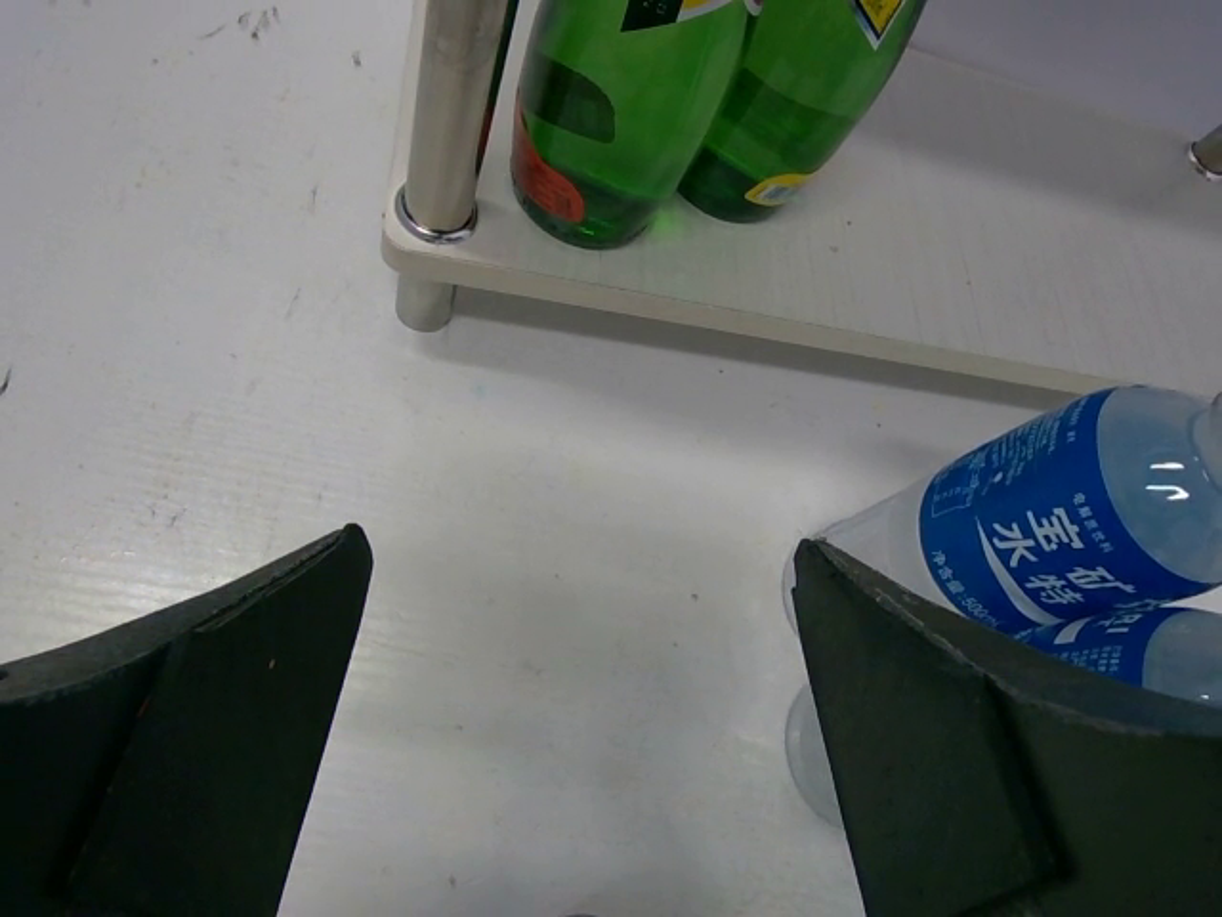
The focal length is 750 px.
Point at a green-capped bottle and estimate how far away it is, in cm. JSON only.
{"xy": [625, 77], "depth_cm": 22.1}
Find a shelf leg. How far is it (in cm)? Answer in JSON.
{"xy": [426, 300], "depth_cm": 31.3}
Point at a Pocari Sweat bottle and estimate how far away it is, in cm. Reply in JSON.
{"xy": [1083, 514], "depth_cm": 20.1}
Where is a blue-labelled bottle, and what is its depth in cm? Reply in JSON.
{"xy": [1165, 650], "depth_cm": 19.1}
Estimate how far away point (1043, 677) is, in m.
0.080
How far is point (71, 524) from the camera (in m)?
0.264
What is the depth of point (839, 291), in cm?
32.7
